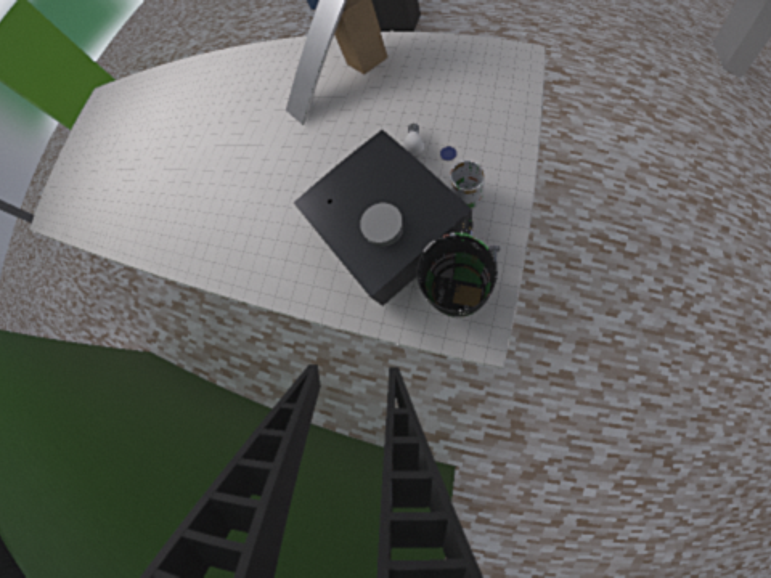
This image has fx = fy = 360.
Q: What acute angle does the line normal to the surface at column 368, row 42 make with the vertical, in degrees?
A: 90 degrees.
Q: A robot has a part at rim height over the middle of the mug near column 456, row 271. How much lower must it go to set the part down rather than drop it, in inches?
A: 3.7 inches.
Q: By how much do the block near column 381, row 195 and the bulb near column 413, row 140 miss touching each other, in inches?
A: 0.4 inches.
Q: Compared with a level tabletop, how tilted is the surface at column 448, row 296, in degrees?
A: 0 degrees.
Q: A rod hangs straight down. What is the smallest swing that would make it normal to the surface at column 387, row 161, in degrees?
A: 0 degrees.
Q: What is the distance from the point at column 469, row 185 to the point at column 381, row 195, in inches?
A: 4.9 inches.
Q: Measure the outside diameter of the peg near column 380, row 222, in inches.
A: 1.9 inches.
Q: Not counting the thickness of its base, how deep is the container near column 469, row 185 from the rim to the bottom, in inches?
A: 1.9 inches.
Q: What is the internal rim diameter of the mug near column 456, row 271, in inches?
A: 3.0 inches.
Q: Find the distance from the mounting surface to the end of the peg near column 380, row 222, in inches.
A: 0.6 inches.
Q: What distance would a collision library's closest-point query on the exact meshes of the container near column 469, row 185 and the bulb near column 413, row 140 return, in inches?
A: 2.7 inches.
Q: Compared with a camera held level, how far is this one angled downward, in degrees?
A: 72 degrees.
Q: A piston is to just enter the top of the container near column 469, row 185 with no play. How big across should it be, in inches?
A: 1.6 inches.
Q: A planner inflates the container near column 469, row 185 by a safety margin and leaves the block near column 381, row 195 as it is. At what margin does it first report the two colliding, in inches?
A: 0.3 inches.
